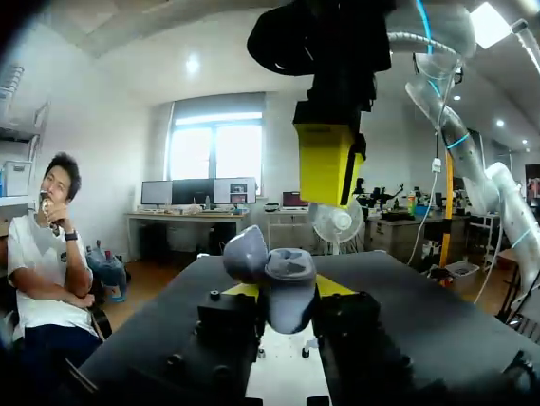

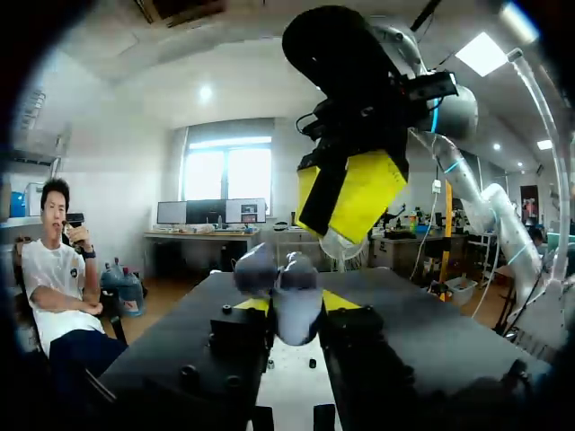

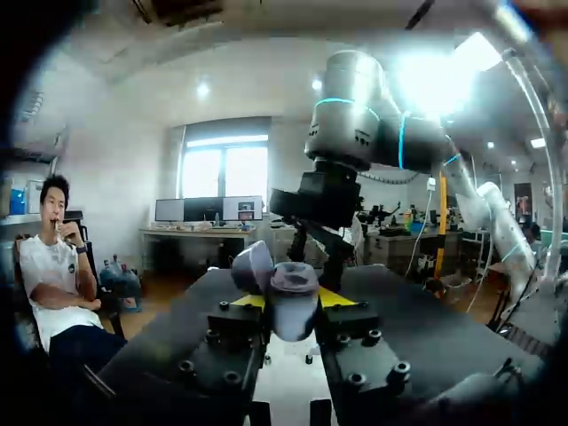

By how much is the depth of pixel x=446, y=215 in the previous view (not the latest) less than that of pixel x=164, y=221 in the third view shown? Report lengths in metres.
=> 1.57 metres
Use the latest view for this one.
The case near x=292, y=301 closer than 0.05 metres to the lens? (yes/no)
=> no
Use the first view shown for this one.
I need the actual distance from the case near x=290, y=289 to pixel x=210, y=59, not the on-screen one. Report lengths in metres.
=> around 2.58 metres
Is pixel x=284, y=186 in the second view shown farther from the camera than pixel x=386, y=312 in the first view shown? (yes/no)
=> yes
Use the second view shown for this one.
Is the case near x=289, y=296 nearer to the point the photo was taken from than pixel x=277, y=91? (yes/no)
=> yes
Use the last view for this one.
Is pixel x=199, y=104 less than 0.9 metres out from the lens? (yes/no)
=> no
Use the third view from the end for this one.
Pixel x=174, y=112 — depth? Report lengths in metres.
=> around 2.85 metres
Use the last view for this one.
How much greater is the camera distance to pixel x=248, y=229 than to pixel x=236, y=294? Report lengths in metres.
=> around 1.75 metres
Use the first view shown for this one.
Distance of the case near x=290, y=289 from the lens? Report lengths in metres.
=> around 0.09 metres
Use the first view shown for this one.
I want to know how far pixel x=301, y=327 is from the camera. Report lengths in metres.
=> around 0.09 metres
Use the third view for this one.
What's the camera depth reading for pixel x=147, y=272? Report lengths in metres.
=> around 2.16 metres
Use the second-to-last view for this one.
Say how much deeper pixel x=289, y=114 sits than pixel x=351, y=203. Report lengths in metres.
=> around 2.56 metres
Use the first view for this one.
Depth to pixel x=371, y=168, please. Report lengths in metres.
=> around 2.70 metres
